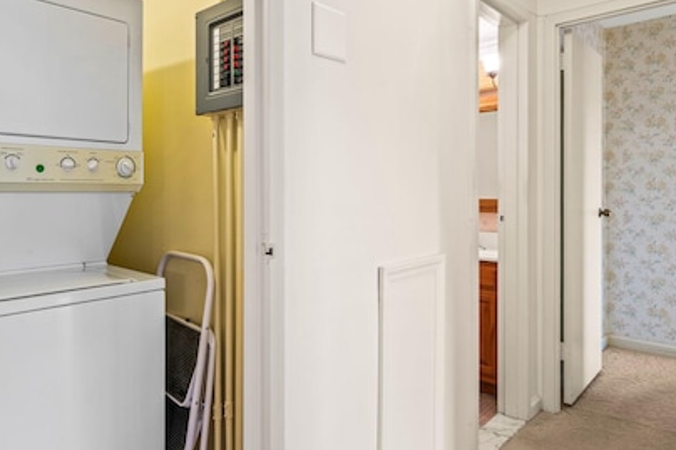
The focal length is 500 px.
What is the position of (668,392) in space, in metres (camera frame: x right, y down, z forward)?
(1.93, 0.98, 3.40)

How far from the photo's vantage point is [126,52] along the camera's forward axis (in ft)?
5.70

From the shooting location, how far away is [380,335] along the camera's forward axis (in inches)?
64.6

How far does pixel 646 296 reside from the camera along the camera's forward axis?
4184 millimetres

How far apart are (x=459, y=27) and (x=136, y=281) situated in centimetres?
160

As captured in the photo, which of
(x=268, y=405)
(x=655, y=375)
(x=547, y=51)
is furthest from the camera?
(x=655, y=375)

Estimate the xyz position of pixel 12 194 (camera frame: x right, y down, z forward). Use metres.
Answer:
(-1.05, -0.10, 1.49)

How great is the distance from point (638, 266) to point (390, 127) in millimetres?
3315

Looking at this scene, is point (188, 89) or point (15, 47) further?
point (188, 89)

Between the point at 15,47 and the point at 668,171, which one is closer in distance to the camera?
the point at 15,47

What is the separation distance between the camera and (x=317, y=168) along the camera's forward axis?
139 centimetres

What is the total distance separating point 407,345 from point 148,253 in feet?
4.06

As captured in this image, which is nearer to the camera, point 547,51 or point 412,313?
point 412,313

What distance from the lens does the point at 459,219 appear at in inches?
84.0

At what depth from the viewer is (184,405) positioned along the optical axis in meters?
1.81

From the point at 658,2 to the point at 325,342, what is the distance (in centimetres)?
243

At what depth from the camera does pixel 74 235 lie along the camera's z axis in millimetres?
1729

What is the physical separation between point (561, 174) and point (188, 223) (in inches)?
82.8

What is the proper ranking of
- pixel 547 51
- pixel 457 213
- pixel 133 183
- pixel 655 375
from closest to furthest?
pixel 133 183
pixel 457 213
pixel 547 51
pixel 655 375

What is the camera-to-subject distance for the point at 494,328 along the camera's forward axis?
314 cm

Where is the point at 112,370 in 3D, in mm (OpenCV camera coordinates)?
(-725, 468, 1555)

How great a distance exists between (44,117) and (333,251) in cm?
105

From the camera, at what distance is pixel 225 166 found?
6.01 feet
